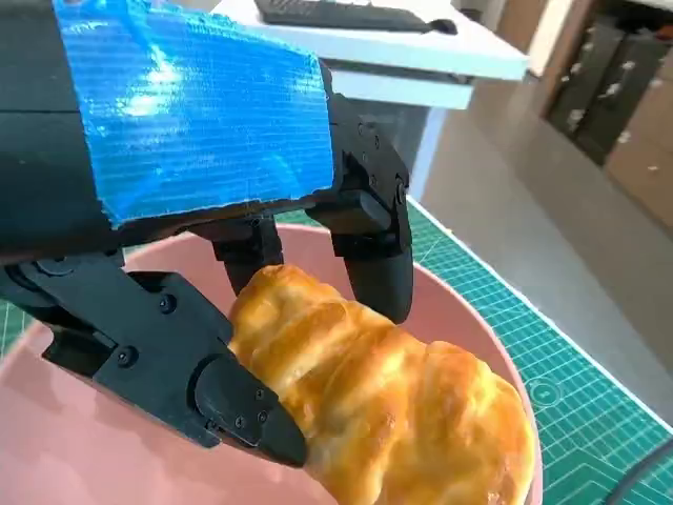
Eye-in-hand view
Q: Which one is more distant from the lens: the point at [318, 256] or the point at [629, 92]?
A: the point at [629, 92]
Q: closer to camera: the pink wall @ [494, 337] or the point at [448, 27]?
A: the pink wall @ [494, 337]
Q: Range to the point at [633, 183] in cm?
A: 197.9 cm
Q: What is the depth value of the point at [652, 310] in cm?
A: 141.5 cm
